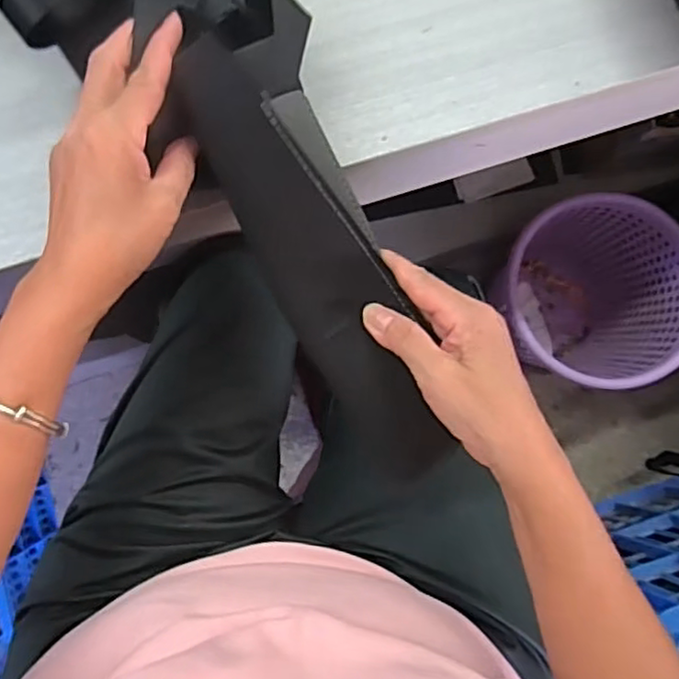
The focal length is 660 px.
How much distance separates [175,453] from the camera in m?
0.489

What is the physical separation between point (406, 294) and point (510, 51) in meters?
0.224

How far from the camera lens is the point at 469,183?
1014mm

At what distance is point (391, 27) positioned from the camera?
489 millimetres

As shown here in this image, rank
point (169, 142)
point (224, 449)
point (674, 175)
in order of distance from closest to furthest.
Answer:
point (169, 142) < point (224, 449) < point (674, 175)

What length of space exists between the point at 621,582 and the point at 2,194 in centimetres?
45.8

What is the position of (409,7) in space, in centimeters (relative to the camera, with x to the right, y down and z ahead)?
(5.0, -25.2, 49.3)

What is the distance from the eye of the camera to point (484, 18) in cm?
49.9

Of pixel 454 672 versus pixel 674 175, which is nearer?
pixel 454 672

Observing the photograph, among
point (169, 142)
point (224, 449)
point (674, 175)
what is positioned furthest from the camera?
point (674, 175)

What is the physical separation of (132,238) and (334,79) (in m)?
0.221

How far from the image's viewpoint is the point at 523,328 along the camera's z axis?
3.130ft

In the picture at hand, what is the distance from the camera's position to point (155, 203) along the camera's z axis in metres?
0.346

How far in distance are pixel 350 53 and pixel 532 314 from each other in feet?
2.663

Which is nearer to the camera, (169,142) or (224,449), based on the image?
(169,142)

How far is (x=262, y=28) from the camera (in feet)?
1.265

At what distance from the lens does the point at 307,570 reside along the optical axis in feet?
1.504

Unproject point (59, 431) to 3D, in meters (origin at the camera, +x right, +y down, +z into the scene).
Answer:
(-0.160, 0.051, 0.363)

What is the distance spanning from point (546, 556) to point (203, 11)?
369 millimetres

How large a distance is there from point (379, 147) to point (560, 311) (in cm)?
84.7

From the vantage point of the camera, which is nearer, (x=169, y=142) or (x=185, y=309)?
(x=169, y=142)

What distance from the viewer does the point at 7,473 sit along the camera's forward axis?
13.19 inches

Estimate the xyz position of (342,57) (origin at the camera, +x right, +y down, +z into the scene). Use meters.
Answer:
(0.000, -0.208, 0.477)
